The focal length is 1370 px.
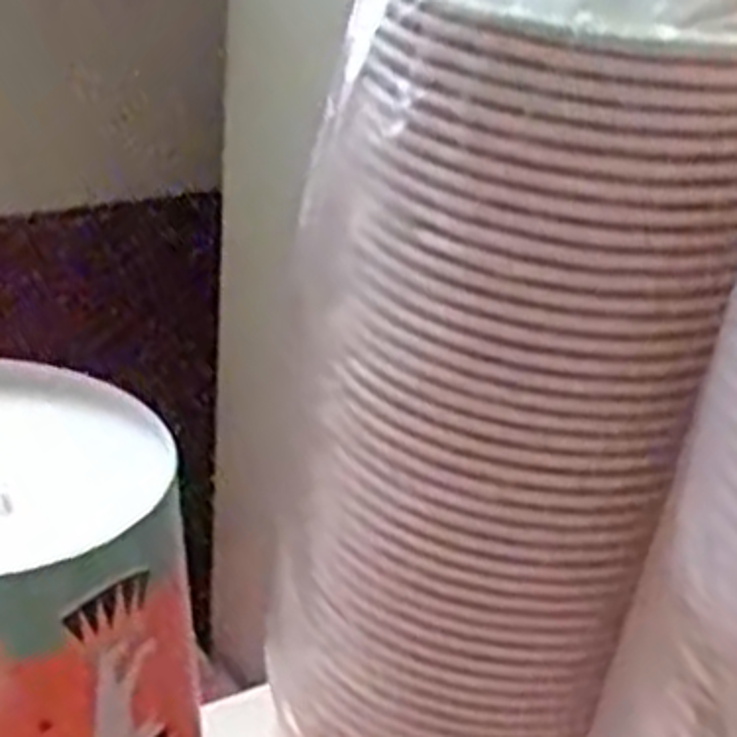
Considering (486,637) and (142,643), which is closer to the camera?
(142,643)

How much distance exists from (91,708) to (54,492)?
10.8 centimetres

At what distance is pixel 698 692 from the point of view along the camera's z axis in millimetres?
416

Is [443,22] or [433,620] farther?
[433,620]

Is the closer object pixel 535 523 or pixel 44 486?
pixel 44 486

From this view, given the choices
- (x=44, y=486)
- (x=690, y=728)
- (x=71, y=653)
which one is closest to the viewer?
(x=71, y=653)

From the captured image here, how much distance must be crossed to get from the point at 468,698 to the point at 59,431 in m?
0.205

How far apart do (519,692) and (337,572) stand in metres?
0.090

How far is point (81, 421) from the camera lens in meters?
0.457

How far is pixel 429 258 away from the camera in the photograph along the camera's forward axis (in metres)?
0.490

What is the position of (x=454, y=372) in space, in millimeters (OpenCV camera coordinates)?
(31, 2, 501)

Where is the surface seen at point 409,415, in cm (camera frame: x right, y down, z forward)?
(1.5, 1.8, 51.0)

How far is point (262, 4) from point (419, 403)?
0.840 metres

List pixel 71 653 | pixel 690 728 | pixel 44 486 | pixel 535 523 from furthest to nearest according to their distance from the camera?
pixel 535 523 > pixel 44 486 > pixel 690 728 > pixel 71 653

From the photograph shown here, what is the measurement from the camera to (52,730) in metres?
0.374

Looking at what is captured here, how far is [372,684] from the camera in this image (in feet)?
1.854

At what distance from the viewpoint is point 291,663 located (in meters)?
0.615

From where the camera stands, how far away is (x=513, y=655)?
53.8cm

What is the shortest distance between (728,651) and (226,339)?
88.0 cm

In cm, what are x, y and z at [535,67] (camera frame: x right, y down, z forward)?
(5.5, -9.9, 46.4)

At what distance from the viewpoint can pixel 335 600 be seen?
0.566m

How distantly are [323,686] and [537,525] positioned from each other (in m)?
0.134

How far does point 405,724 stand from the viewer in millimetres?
561
